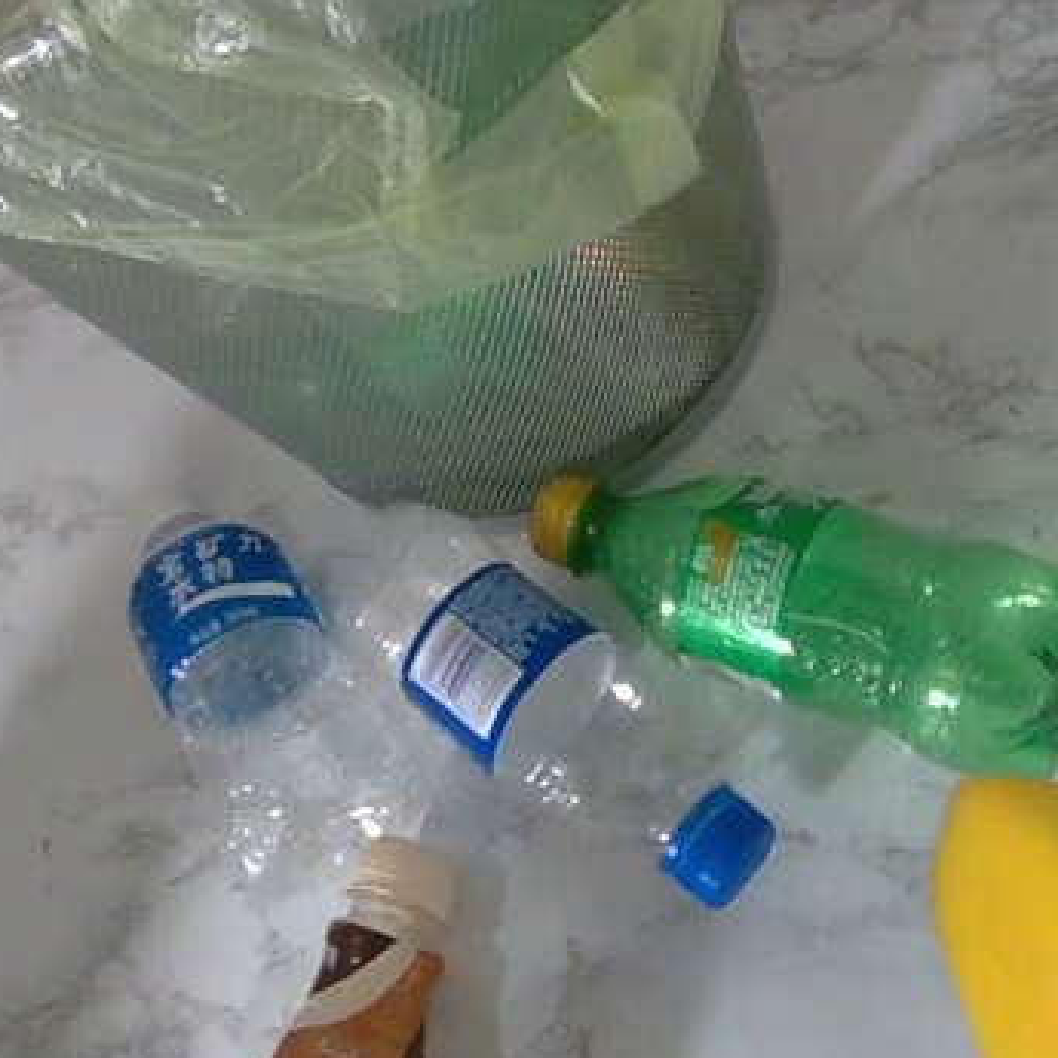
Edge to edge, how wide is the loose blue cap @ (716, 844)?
2.3 centimeters.
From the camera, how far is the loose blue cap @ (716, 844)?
32.9 centimeters.
